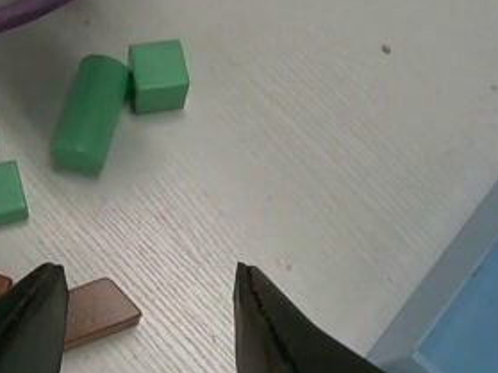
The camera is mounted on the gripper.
Quick check: is the green bar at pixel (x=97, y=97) too wide for fingers that open to 6 cm? True or false?
False.
To place the green bar at the small brown block at pixel (x=100, y=311), would a person move it down or up in the picture?
Down.
Which lateral direction should the small brown block at pixel (x=100, y=311) be displaced in so that it is horizontally centred in the frame, the camera remaining stationary?
Right.
